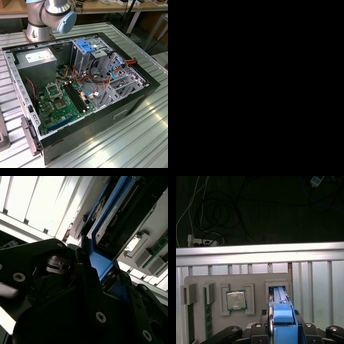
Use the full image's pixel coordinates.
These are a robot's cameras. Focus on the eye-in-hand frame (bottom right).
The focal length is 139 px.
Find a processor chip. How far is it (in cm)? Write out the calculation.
Location: (236, 300)
Edges: (235, 290), (237, 310)
Size in pixels = √((237 − 235)² + (310 − 290)²) = 20 px
True size ≈ 3.7 cm
Distance from the camera = focal length × true size / size in pixels = 139 × 3.7 / 20 = 25.7 cm
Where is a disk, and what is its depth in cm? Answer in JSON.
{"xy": [279, 294], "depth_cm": 19.7}
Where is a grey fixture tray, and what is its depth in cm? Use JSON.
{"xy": [200, 281], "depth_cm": 26.7}
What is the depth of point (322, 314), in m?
0.279
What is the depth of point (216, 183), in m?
1.103
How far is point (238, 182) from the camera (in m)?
1.098
